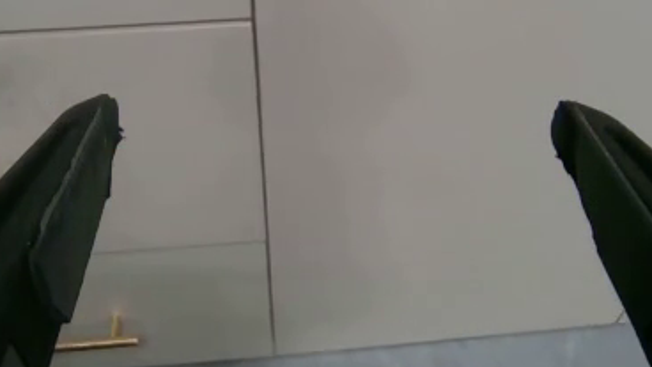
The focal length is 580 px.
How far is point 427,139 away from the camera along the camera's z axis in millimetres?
504

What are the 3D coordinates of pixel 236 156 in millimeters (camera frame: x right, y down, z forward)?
(-74, -23, 471)

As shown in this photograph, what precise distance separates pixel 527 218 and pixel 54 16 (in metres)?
0.504

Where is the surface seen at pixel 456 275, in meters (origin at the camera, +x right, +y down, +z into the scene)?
(0.152, 0.107, 0.705)

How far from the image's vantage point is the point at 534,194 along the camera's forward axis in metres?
0.603

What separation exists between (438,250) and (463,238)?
0.099 ft

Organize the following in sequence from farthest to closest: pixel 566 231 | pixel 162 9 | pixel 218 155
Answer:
pixel 566 231, pixel 218 155, pixel 162 9

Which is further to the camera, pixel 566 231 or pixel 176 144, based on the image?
pixel 566 231

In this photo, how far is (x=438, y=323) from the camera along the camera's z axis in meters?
0.791

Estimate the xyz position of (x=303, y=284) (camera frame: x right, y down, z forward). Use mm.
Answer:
(-26, 110, 655)

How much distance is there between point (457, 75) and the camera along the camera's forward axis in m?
0.449

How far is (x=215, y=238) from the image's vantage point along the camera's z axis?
555mm

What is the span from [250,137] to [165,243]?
158 millimetres

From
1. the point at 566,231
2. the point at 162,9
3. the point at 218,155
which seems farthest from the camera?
the point at 566,231

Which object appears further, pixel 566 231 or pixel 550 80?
pixel 566 231

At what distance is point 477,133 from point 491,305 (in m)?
0.339

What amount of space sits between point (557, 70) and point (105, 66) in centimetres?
34.5

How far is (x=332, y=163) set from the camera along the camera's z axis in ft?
1.651

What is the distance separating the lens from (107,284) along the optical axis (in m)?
0.583

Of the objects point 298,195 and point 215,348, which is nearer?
point 298,195

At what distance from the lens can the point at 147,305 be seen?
62.5 cm

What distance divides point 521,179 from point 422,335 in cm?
31.5

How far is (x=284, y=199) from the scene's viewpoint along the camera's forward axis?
527 mm
